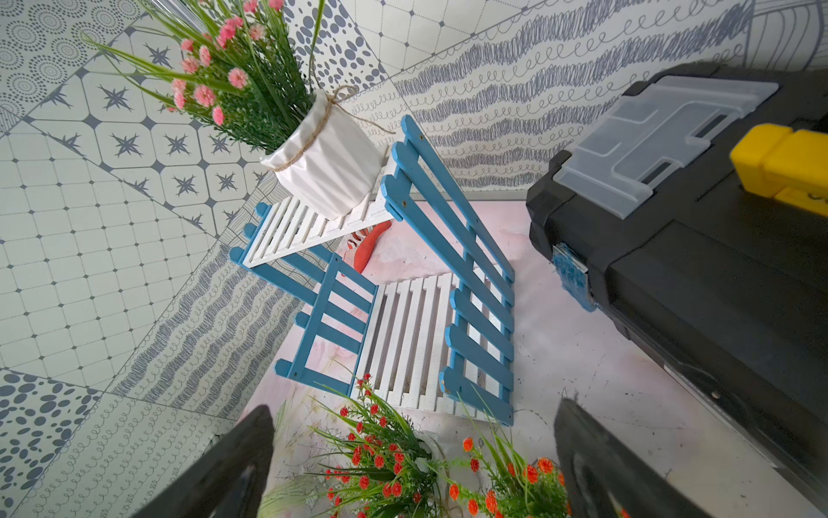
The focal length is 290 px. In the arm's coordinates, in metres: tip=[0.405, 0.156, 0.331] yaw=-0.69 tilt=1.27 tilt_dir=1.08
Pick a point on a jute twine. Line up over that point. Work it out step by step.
Jute twine: pixel (334, 103)
Spot straight below the gripper: (547, 485)
Offset right in the picture ≈ -0.059 m
Offset up in the picture ≈ 0.242 m
Picture right, in the arm's axes = (cos(yaw), sin(yaw)) = (cos(-0.69), sin(-0.69)) = (0.771, -0.637)
Picture up, in the arm's axes = (-sin(yaw), cos(yaw)) = (0.637, 0.771)
Move = offset right × picture right + offset up × picture up = -0.059 × (0.771, -0.637) + 0.242 × (0.637, 0.771) = (0.109, 0.224) m
Target = tip + move = (0.405, 0.156) + (0.109, 0.224) = (0.514, 0.380) m
Distance to move = √(0.109² + 0.224²) = 0.249 m
Lined up before the move (within 0.02 m)? 0.249 ≥ 0.02, so no
